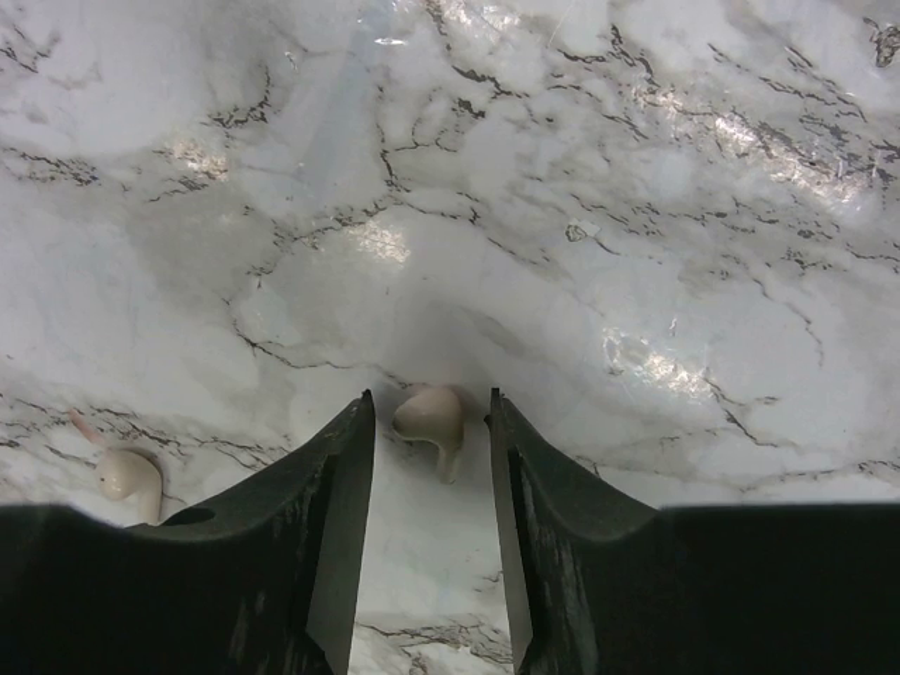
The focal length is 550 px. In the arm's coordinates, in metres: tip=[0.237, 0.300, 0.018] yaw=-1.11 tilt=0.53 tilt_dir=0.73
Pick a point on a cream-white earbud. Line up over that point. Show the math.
Cream-white earbud: at (432, 415)
Where the gripper would land: (431, 413)
Gap right in the image ≈ 0.001 m
Gap up in the image ≈ 0.000 m
Image right, in the arm's axes = (cos(yaw), sin(yaw)) = (cos(-1.11), sin(-1.11)) = (0.445, -0.896)
Image up, in the arm's axes = (-sin(yaw), cos(yaw)) = (0.896, 0.445)
Move = gap right × image right + gap up × image up = 0.001 × (0.445, -0.896) + 0.000 × (0.896, 0.445) = (0.000, -0.001) m
Target = tip + move = (0.237, 0.300) + (0.000, -0.001) = (0.237, 0.299) m
Distance to move = √(0.000² + (-0.001)²) = 0.001 m
Lined up to begin with (within 0.02 m)? 0.001 < 0.02, so yes
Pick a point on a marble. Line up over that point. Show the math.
Marble: at (616, 211)
Where the gripper would land: (431, 413)
Gap right in the image ≈ 0.044 m
Gap up in the image ≈ 0.053 m
Image right, in the arm's axes = (cos(yaw), sin(yaw)) = (cos(-1.11), sin(-1.11)) = (0.445, -0.896)
Image up, in the arm's axes = (-sin(yaw), cos(yaw)) = (0.896, 0.445)
Move = gap right × image right + gap up × image up = 0.044 × (0.445, -0.896) + 0.053 × (0.896, 0.445) = (0.067, -0.016) m
Target = tip + move = (0.237, 0.300) + (0.067, -0.016) = (0.304, 0.284) m
Distance to move = √(0.067² + (-0.016)²) = 0.069 m
Lined up to begin with (within 0.02 m)? 0.069 ≥ 0.02, so no
